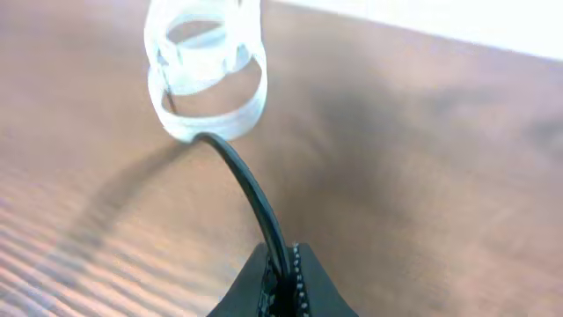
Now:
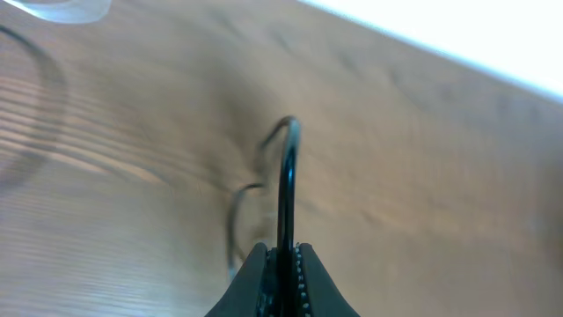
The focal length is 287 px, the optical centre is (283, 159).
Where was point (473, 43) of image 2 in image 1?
out of view
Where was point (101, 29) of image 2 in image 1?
[273, 144]
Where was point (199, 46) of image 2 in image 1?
[416, 169]
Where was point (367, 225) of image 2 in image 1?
out of view
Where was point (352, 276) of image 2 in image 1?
out of view
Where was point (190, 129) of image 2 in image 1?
out of view
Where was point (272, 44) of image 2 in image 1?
[546, 162]
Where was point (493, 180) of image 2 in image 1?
out of view
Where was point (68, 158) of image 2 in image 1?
out of view
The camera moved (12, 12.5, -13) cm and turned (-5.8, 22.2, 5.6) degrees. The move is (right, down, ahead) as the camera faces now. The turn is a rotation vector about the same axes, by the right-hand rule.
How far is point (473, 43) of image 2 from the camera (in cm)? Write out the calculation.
Match in image 1: out of view, so can't triangulate
Estimated depth ≈ 50.3 cm
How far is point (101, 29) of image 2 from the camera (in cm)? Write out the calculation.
Match in image 1: (273, 144)
Lens distortion: small
Without the rotation = (273, 144) rotated by (5.8, -22.2, -5.6) degrees = (150, 118)
Disparity in y = 118 − 29 = 89 px
Pixels from centre = 118 − 159 = -41 px
Depth = (focal length × move down − pixels from centre × move ahead) ÷ disparity = (287 × 12.5 − (-41) × (-13)) ÷ 89 = (3587.5 − 533) ÷ 89 = 3054.5 ÷ 89 = 34.3 cm
